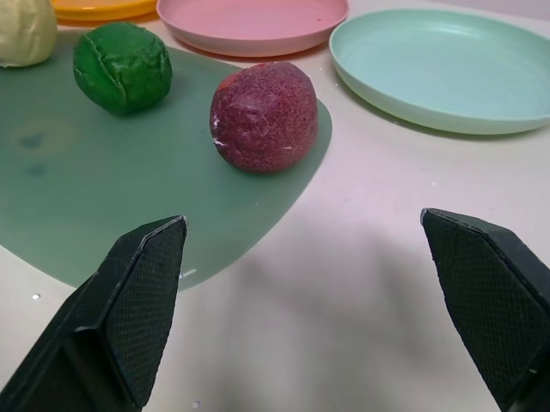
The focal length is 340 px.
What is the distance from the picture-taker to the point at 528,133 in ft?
0.741

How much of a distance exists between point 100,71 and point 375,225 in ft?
0.597

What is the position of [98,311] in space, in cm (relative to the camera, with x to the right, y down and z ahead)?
(-2.9, 1.8, 5.8)

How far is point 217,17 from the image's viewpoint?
14.12 inches

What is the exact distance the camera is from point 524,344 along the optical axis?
0.062m

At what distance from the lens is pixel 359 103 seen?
0.814ft

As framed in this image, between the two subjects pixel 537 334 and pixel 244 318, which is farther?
pixel 244 318

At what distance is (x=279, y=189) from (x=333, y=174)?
33mm

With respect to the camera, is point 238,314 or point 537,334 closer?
point 537,334

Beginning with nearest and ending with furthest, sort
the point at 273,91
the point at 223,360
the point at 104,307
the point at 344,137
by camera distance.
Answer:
the point at 104,307 < the point at 223,360 < the point at 273,91 < the point at 344,137

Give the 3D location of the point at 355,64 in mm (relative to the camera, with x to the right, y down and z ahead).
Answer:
(69, -115, 276)

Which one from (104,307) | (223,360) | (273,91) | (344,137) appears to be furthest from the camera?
(344,137)

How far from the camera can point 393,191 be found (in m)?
0.185

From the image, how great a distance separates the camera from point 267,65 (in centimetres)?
17.4

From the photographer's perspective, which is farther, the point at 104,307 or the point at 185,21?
the point at 185,21

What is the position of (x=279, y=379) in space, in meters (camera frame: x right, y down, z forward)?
(0.003, 0.062, 0.121)

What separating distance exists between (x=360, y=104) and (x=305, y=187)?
0.100 metres

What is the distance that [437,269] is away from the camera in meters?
0.094

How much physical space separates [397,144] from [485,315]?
0.159 meters

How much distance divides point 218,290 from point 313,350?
46mm

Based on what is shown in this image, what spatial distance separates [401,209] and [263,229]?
0.073m

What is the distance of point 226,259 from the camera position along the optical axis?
0.507ft

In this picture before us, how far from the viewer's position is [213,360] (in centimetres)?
12.5
